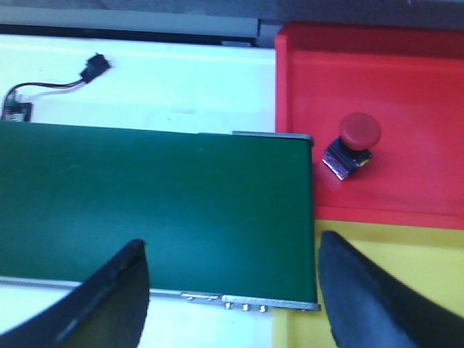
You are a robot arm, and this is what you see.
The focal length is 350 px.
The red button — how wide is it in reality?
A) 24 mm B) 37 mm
B
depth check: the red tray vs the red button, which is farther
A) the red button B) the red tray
B
